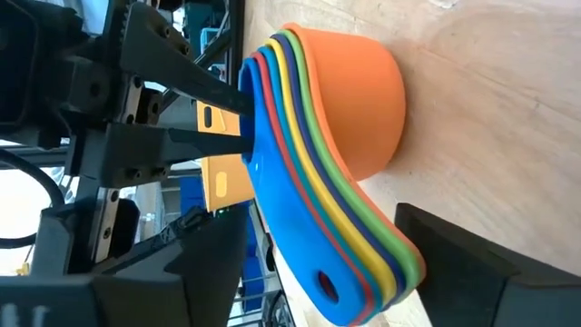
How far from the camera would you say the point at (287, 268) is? 35.5 cm.
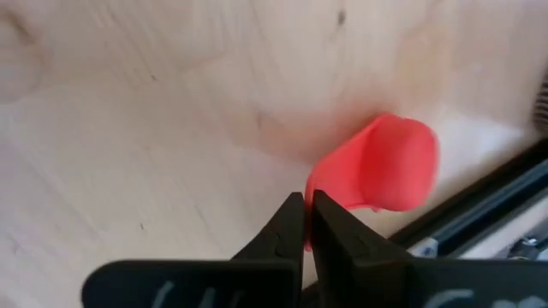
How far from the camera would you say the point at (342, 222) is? 7.7 cm.
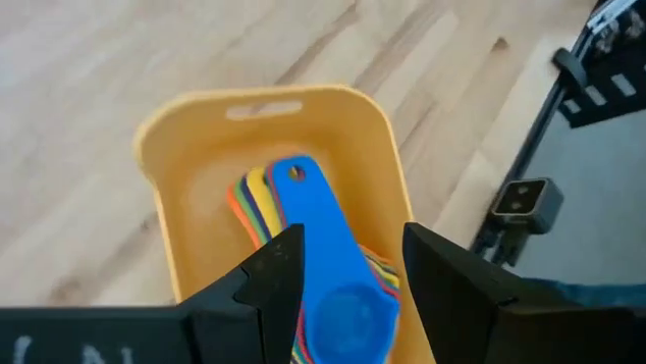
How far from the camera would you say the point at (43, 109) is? 21.3 cm.
